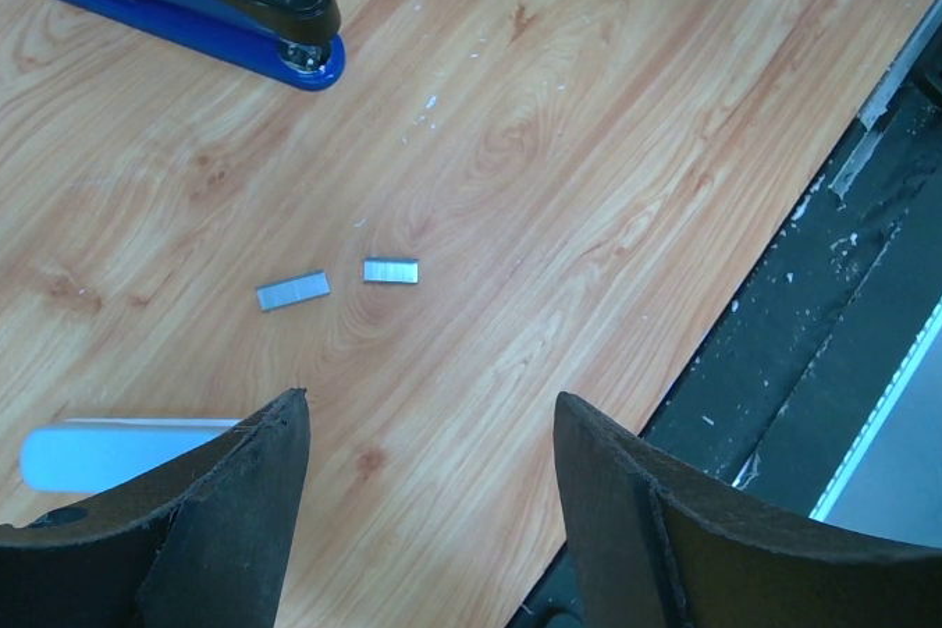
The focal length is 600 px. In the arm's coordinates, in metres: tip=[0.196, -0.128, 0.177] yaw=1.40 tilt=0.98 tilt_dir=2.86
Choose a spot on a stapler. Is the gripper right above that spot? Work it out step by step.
Stapler: at (270, 32)
Spot straight below the gripper: (376, 391)
Offset right in the picture ≈ -0.057 m
Offset up in the picture ≈ 0.172 m
Picture right, in the arm's axes = (cos(yaw), sin(yaw)) = (cos(1.40), sin(1.40)) = (0.170, 0.985)
Picture up, in the arm's axes = (-sin(yaw), cos(yaw)) = (-0.985, 0.170)
Move = offset right * picture right + offset up * picture up = -0.057 * (0.170, 0.985) + 0.172 * (-0.985, 0.170) = (-0.179, -0.027) m
Goal = tip + move = (0.196, -0.128) + (-0.179, -0.027) = (0.017, -0.155) m
Length of the move = sqrt((-0.179)^2 + (-0.027)^2) = 0.181 m
Lined up (within 0.02 m)? 0.181 >= 0.02, so no
